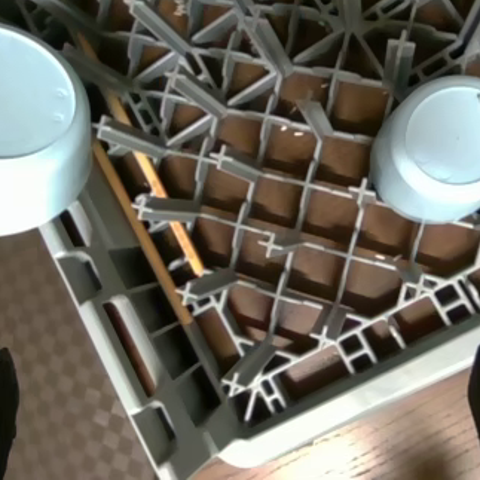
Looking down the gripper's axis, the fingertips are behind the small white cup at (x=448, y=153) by 131 millimeters.
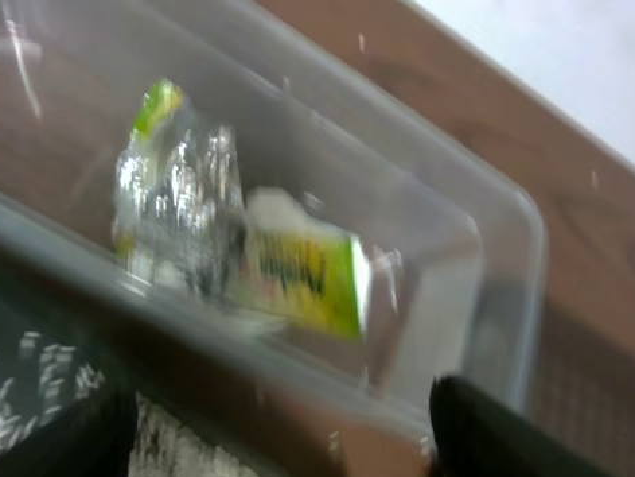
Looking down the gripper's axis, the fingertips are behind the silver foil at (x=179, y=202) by 115 millimeters.
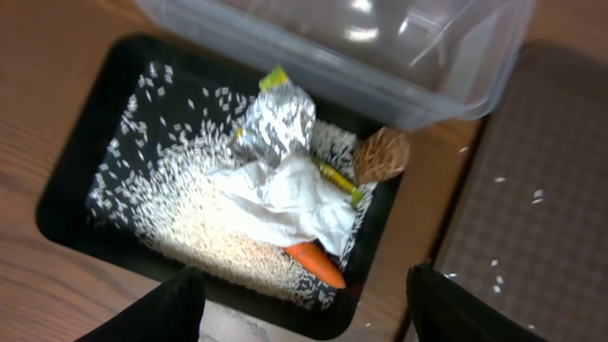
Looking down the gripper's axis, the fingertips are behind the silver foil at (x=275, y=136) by 188 millimeters.
